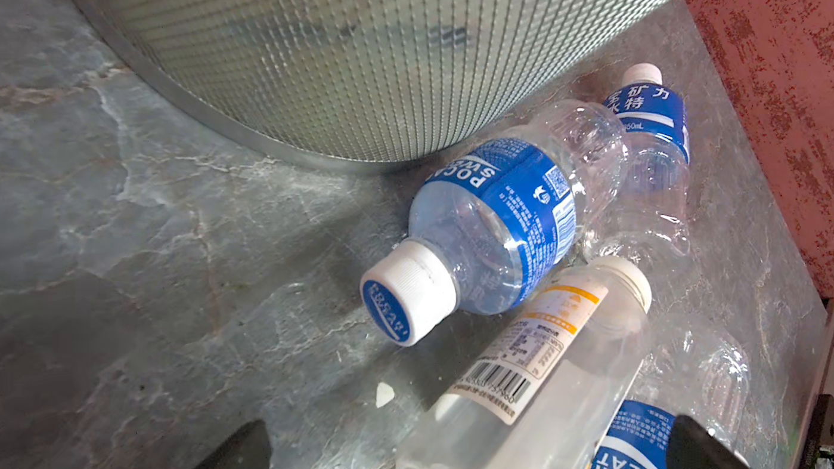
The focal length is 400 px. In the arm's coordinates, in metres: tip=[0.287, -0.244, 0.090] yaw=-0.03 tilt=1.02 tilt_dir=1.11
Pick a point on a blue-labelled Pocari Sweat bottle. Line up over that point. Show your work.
Blue-labelled Pocari Sweat bottle: at (495, 222)
Spot straight below the gripper: (343, 430)
Offset right in the picture ≈ 0.028 m
Offset up in the picture ≈ 0.066 m
Picture right, in the arm's axes = (cos(yaw), sin(yaw)) = (cos(-0.03), sin(-0.03)) = (1.000, -0.030)
Picture up, in the arm's axes = (-sin(yaw), cos(yaw)) = (0.030, 1.000)
Move = offset right · picture right + offset up · picture up = 0.028 · (1.000, -0.030) + 0.066 · (0.030, 1.000) = (0.030, 0.065) m
Target = tip + move = (0.287, -0.244) + (0.030, 0.065) = (0.317, -0.179) m
Length of the move = √(0.030² + 0.065²) = 0.072 m
Lined up before moving (within 0.02 m)? 0.072 ≥ 0.02, so no
